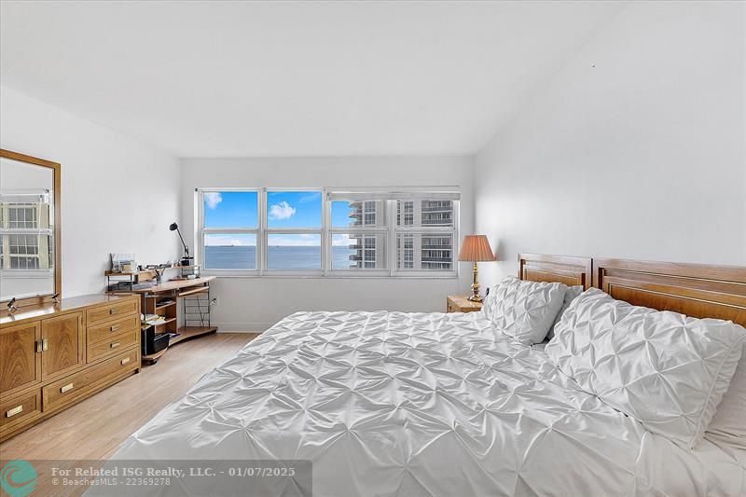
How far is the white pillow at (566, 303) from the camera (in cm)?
213.8
